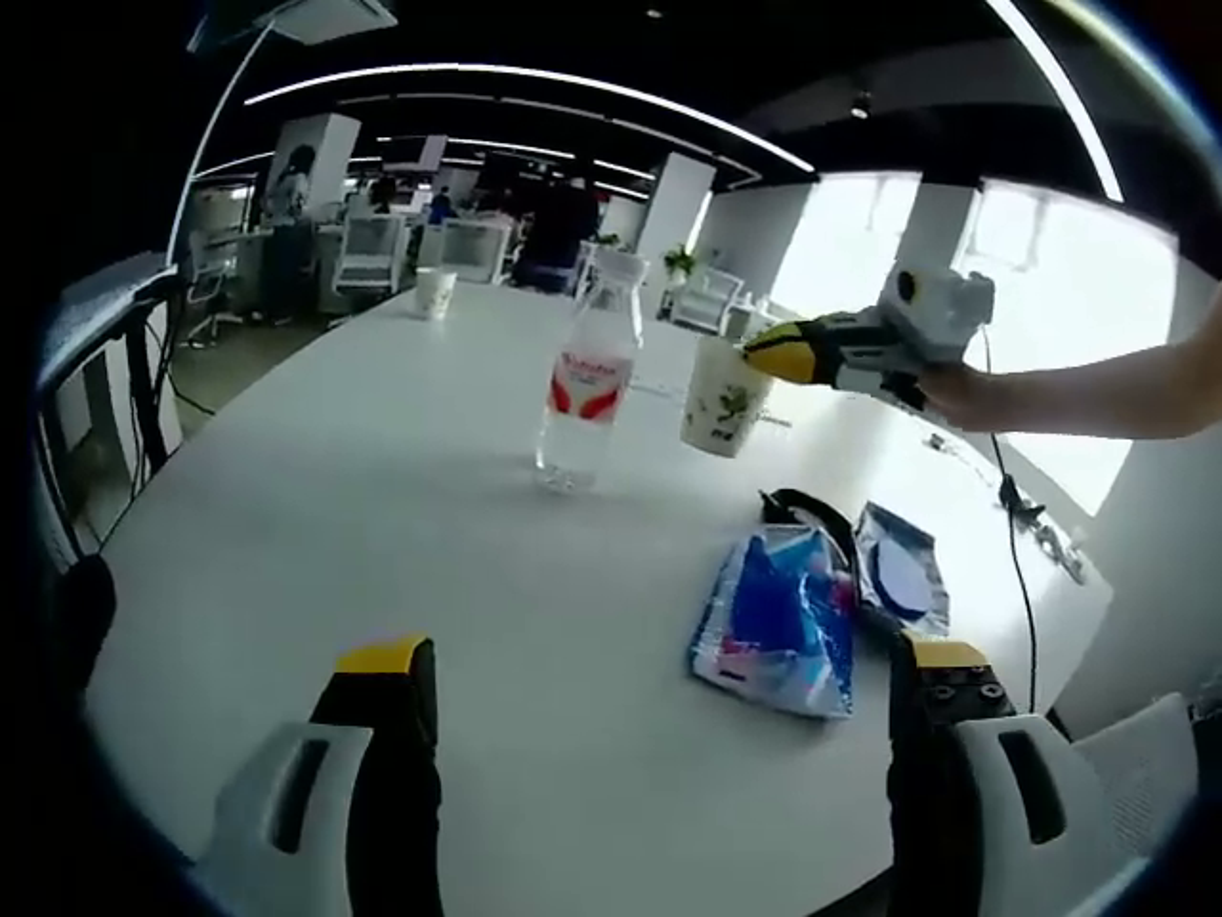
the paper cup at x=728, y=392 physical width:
2.2 inches
